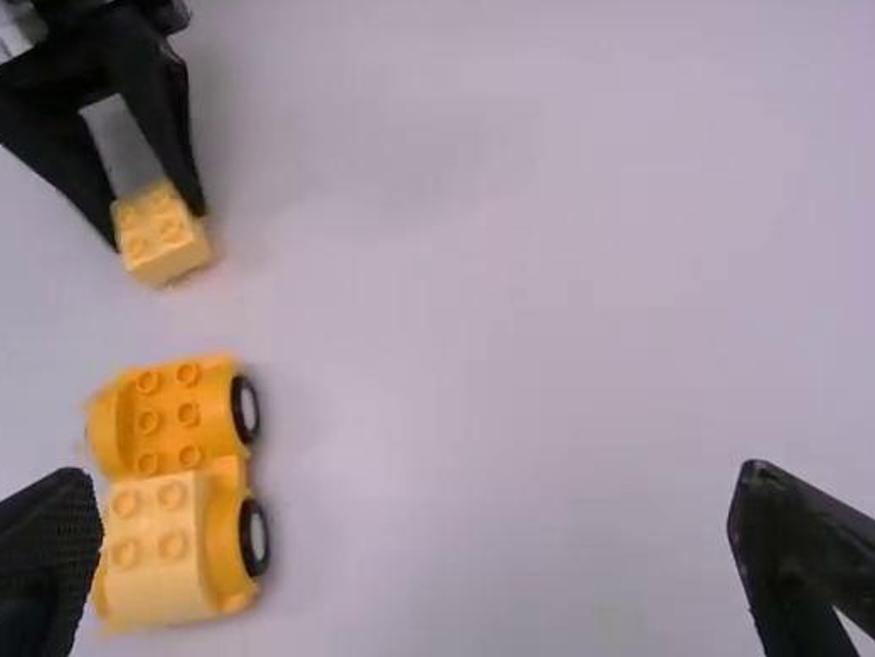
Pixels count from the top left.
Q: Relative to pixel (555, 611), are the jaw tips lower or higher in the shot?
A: higher
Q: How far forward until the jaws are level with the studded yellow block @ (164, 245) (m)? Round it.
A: 0.19 m
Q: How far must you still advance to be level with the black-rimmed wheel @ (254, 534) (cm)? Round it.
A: 10 cm
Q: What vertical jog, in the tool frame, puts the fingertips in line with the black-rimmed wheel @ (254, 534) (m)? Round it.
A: down 0.12 m
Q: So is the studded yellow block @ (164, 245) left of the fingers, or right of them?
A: left
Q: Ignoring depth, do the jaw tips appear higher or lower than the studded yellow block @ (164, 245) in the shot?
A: lower
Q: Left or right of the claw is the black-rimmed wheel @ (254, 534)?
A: left
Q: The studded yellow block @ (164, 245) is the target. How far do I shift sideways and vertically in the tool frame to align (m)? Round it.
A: left 0.11 m, down 0.05 m
